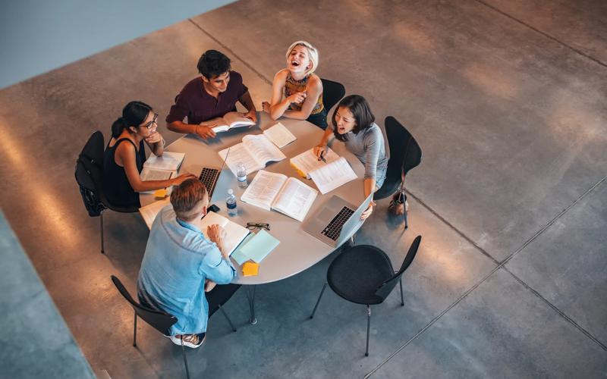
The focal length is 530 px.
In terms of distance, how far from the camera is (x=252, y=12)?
6605 millimetres

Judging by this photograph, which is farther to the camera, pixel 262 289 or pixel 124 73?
pixel 124 73

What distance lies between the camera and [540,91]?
5738 mm

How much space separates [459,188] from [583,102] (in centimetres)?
197

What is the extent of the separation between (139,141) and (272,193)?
104 centimetres

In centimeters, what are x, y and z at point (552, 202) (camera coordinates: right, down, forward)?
(223, 12, 472)

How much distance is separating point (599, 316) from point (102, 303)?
375 centimetres

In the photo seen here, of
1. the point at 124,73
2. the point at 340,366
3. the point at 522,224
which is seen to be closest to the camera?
the point at 340,366

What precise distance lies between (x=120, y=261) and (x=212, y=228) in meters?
1.34

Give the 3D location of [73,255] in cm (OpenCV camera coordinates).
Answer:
(-185, 53, 425)

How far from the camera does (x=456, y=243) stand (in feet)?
14.5

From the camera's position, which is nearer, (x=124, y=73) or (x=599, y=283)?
(x=599, y=283)

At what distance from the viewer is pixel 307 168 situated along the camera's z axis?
380 cm

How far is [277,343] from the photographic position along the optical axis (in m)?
3.81

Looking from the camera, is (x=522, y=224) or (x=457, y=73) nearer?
(x=522, y=224)

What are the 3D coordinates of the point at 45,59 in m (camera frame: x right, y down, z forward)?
(-0.25, -0.13, 0.52)

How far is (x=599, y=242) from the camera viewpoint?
4.43 meters

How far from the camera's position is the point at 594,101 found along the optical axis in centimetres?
562

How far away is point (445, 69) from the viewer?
5969mm

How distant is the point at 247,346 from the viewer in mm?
3793

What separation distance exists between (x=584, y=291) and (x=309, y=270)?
215 centimetres

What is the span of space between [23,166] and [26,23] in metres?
4.93

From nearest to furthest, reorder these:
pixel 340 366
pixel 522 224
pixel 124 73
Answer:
pixel 340 366, pixel 522 224, pixel 124 73
